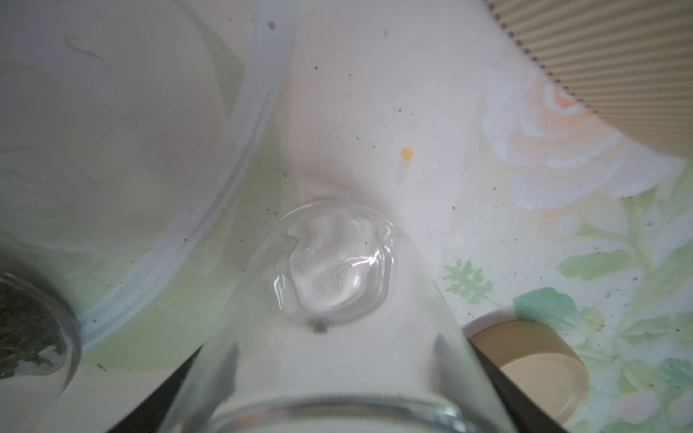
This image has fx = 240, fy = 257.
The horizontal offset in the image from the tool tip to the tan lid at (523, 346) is 110 millimetres right.
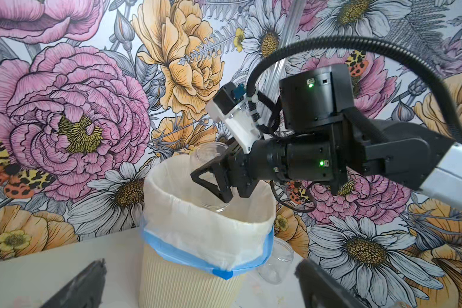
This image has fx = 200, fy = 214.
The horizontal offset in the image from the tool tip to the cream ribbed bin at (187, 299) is 30 millimetres left.
